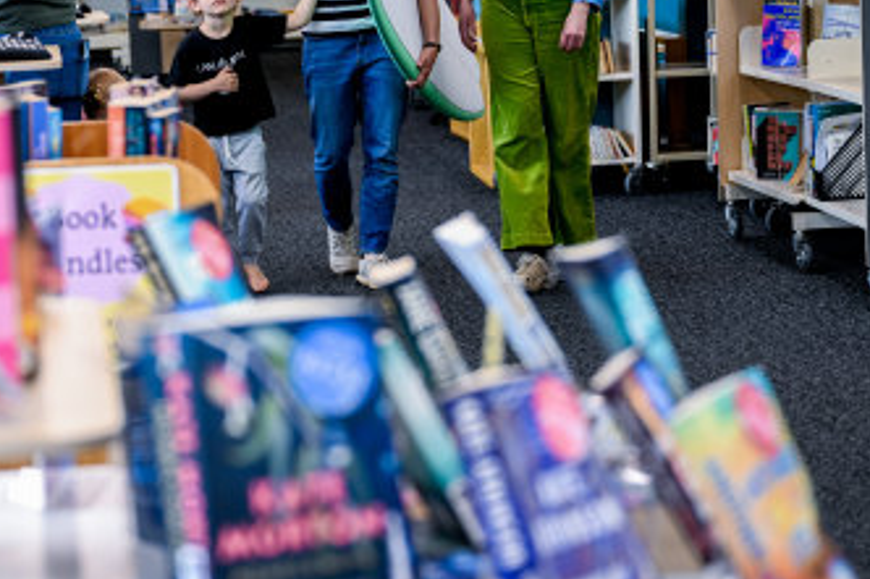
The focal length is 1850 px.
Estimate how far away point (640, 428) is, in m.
1.744
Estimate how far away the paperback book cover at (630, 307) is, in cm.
184.1
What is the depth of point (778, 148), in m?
6.547
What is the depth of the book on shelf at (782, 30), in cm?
668.0
